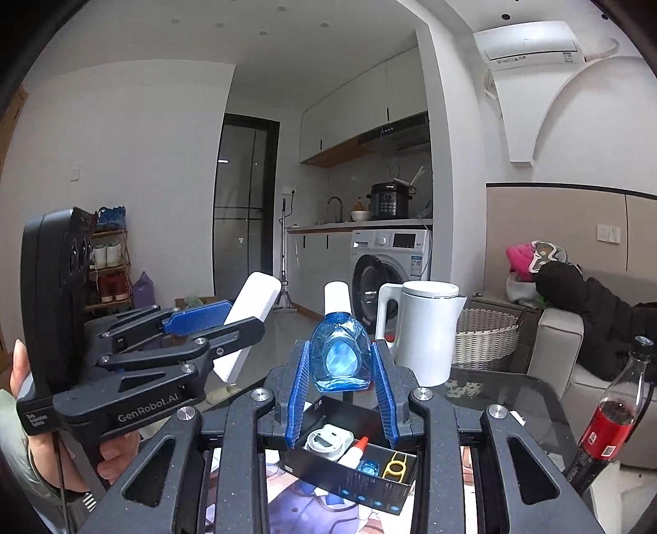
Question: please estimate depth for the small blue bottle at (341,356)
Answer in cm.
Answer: Around 11.1cm

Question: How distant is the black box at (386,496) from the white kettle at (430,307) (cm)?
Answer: Around 37.1cm

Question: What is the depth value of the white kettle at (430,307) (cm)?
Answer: Around 49.3cm

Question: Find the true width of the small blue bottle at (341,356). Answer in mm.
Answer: Around 27mm

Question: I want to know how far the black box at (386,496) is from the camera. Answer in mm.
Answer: Around 201mm

